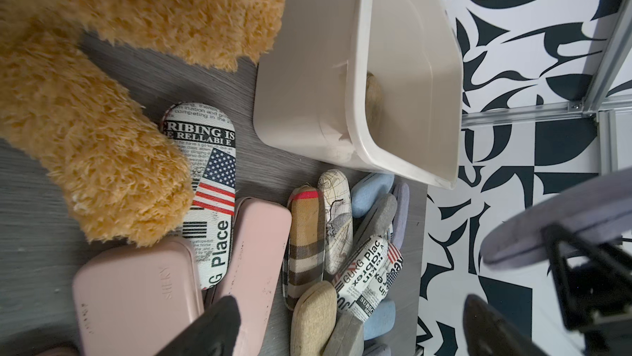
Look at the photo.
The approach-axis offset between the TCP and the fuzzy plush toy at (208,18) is 8.5 centimetres.
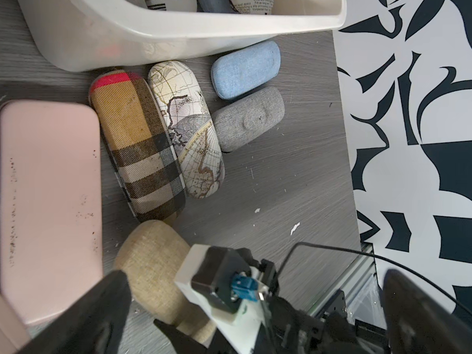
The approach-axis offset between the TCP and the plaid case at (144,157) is 16.1 centimetres.
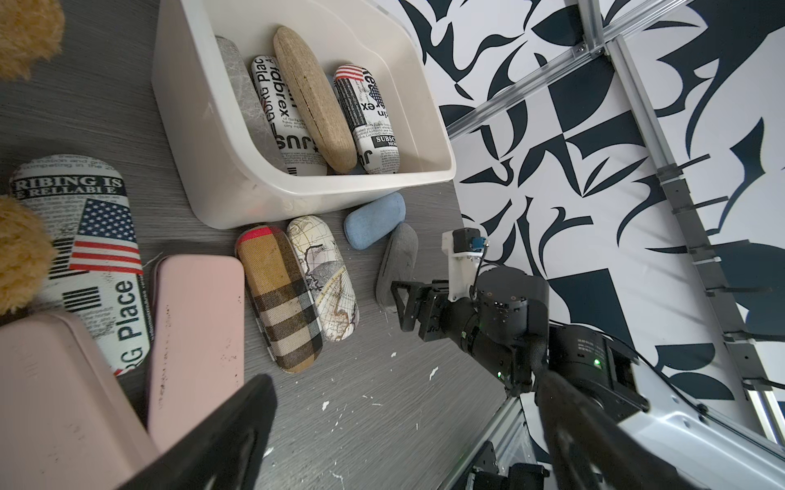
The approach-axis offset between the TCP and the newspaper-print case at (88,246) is 11.5 centimetres.
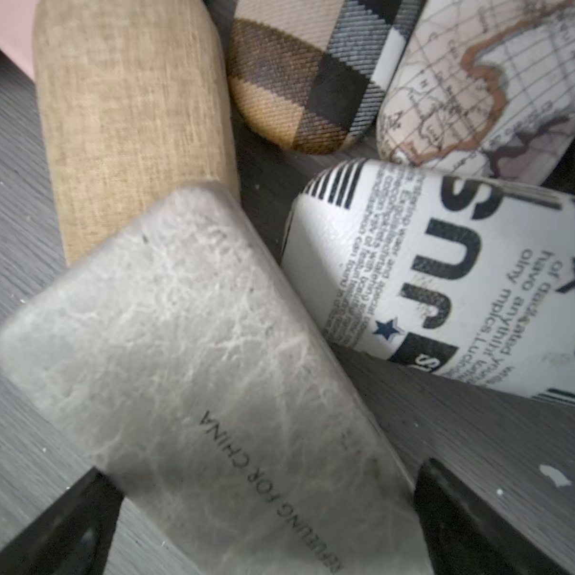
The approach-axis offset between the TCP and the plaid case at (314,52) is 6.3 centimetres.
